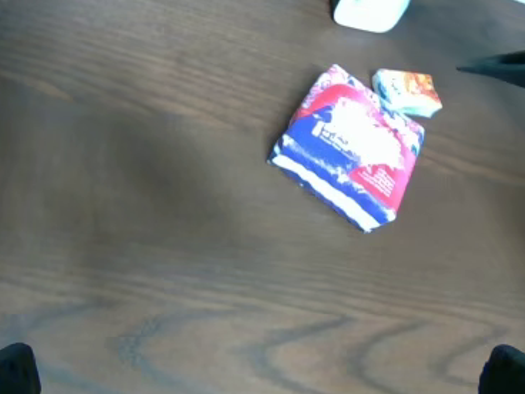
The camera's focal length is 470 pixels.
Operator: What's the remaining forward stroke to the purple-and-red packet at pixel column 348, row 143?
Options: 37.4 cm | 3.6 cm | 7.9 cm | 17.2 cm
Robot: 37.4 cm
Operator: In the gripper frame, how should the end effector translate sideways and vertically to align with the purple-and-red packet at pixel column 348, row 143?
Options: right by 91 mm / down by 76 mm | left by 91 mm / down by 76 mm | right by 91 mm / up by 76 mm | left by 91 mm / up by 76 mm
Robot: right by 91 mm / down by 76 mm
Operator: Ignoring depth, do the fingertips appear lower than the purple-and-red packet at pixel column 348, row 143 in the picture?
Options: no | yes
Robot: yes
